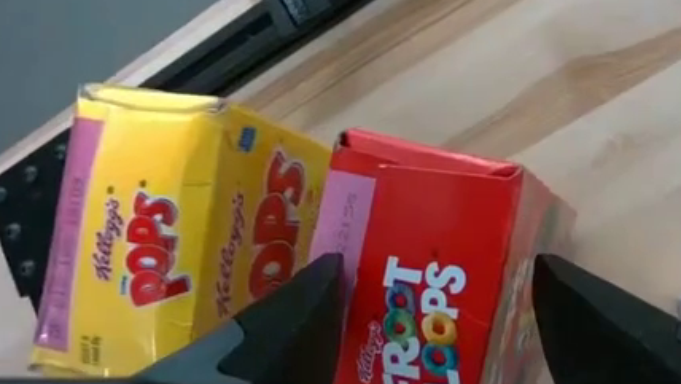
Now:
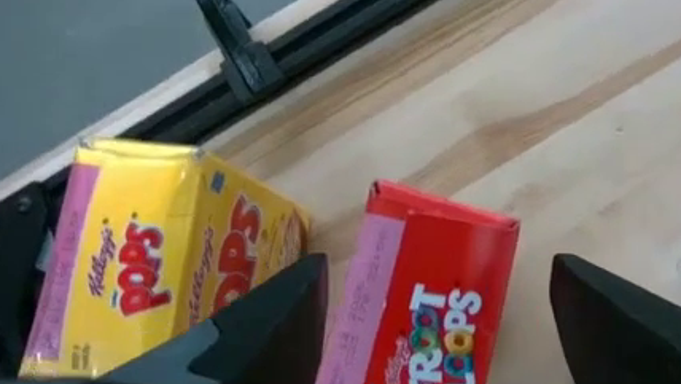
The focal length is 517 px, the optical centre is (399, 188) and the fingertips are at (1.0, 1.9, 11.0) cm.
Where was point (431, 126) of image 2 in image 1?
[507, 62]
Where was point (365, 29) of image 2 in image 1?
out of view
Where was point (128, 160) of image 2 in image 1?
[136, 113]
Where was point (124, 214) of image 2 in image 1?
[132, 181]
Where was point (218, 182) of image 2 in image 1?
[247, 138]
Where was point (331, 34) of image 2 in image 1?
out of view
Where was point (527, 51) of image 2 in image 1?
out of view
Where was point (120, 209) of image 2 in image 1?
[127, 175]
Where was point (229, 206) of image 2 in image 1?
[263, 165]
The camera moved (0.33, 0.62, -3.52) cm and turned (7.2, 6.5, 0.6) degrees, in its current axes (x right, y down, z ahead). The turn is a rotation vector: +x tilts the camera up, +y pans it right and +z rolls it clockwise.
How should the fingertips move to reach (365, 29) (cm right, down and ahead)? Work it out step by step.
In image 1: out of view, so can't triangulate
Depth ~ 26.5 cm
Right of the camera = (x - centre x) * depth / focal length = (365 - 399) * 26.5 / 517 = -1.7 cm
Down from the camera = (y - centre y) * depth / focal length = (29 - 188) * 26.5 / 517 = -8.1 cm
Offset = (right, down, depth) - fingertips = (-1.7, -8.1, 26.5) - (1.0, 1.9, 11.0) = (-2.7, -10.0, 15.5) cm
Is that point where the fingertips would close? no
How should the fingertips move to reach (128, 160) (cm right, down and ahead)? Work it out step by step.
In image 1: (136, 113)
Lens distortion: small
Without the rotation = (136, 113) rotated by (-7.2, -6.5, -0.6) degrees = (60, 179)
Parallax in x = 60 - 128 = -68 px
Pixels from centre = 60 - 399 = -339 px
Depth = (focal length * move right - pixels from centre * move ahead) / parallax = (517 * 0.33 - (-339) * (-3.52)) / (-68) = (170.61 - 1193.28) / (-68) = -1022.67 / (-68) = 15.0 cm
Right of the camera = (x - centre x) * depth / focal length = (128 - 399) * 15.0 / 517 = -7.9 cm
Down from the camera = (y - centre y) * depth / focal length = (160 - 188) * 15.0 / 517 = -0.8 cm
Offset = (right, down, depth) - fingertips = (-7.9, -0.8, 15.0) - (1.0, 1.9, 11.0) = (-8.9, -2.7, 4.0) cm
Is that point where the fingertips would close? no
